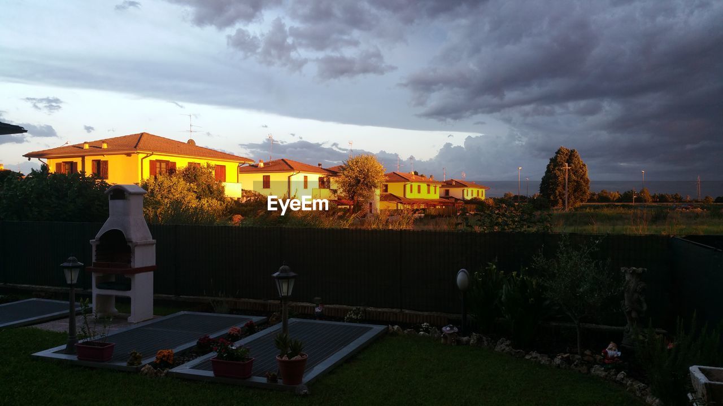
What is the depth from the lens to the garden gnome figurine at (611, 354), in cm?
693.0
